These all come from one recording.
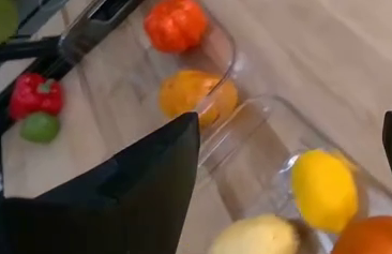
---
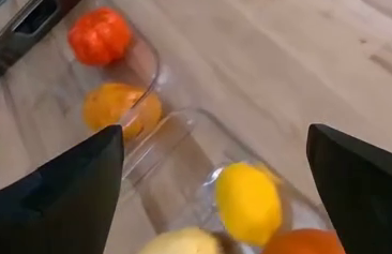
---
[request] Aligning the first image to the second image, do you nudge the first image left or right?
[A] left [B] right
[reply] [A]
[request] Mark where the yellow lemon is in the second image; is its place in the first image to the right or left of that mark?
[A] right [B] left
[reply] [A]
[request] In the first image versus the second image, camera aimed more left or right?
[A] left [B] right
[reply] [A]
